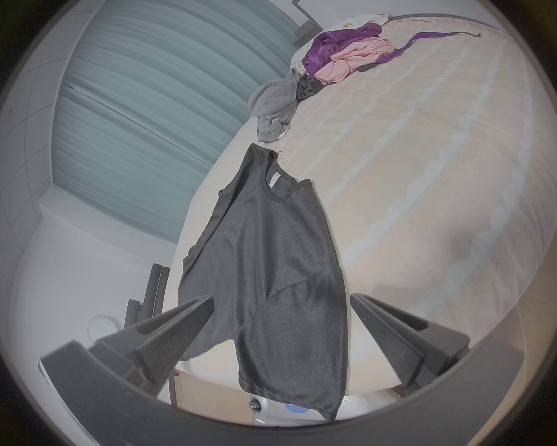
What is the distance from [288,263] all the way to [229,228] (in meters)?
0.219

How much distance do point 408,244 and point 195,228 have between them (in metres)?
0.788

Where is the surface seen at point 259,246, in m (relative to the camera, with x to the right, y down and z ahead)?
(-0.029, 0.038, 0.239)

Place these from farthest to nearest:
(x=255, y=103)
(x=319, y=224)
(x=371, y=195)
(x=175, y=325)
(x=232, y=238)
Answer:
(x=255, y=103) > (x=232, y=238) > (x=319, y=224) > (x=371, y=195) > (x=175, y=325)

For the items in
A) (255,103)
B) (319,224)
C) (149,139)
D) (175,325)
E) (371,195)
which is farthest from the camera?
(149,139)

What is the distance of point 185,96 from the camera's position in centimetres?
101.3

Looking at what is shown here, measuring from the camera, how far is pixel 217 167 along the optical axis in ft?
3.313

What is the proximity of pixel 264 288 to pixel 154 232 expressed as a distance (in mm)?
2779

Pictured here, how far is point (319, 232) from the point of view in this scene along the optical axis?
17.4cm

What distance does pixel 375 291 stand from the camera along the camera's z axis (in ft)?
0.353

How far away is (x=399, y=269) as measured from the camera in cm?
10.1

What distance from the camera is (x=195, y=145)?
4.516 feet

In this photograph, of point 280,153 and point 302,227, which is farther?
point 280,153

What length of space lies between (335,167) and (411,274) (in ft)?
0.530

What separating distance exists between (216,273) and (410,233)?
0.354 metres

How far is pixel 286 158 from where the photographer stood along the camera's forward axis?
30.9cm

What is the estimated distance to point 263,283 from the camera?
0.195m

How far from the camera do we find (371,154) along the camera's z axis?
16.0 cm

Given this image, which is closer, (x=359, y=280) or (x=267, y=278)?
(x=359, y=280)

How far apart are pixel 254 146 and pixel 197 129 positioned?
138.4 cm

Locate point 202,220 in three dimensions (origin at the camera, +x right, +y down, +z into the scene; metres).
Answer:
(-0.341, -0.012, 0.638)

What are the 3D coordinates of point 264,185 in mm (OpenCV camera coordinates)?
(-29, -78, 305)

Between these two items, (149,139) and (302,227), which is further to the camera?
(149,139)
